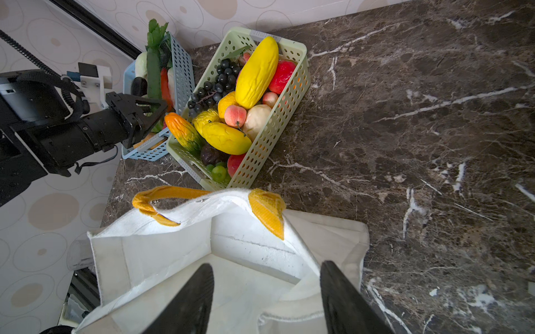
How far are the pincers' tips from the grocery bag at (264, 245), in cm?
26.6 cm

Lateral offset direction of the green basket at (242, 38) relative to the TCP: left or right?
left

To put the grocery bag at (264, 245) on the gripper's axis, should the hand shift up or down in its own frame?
down

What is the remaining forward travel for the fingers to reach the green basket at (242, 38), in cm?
42.4 cm

